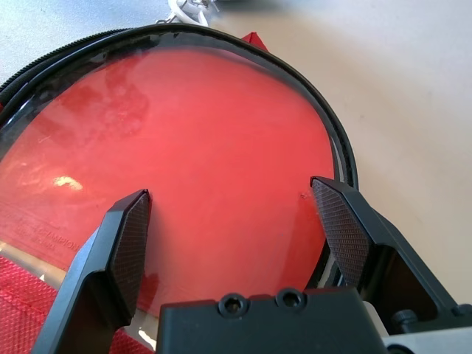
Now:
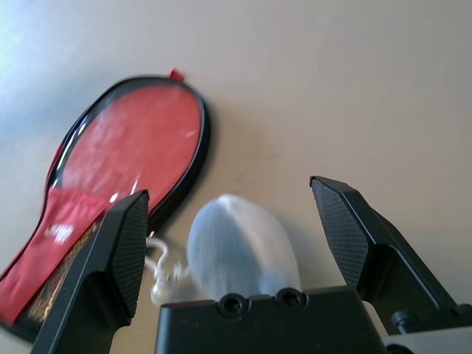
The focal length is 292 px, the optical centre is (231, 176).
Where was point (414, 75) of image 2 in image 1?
out of view
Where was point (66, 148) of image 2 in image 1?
out of view
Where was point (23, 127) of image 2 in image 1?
out of view
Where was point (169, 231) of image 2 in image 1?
hidden
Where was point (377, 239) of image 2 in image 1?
on the gripper
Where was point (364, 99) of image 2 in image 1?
out of view
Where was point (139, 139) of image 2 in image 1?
[165, 113]
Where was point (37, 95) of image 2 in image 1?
out of view
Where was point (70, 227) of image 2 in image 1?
out of view
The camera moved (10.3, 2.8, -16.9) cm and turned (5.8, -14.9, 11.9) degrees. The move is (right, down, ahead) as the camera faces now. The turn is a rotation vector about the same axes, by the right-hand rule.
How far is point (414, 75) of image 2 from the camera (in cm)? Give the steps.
Same point in image 1: out of view, so can't triangulate
Depth by eye ~ 28.2 cm
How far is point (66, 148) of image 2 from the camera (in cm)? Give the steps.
Same point in image 1: out of view, so can't triangulate
Depth by eye ~ 34.1 cm
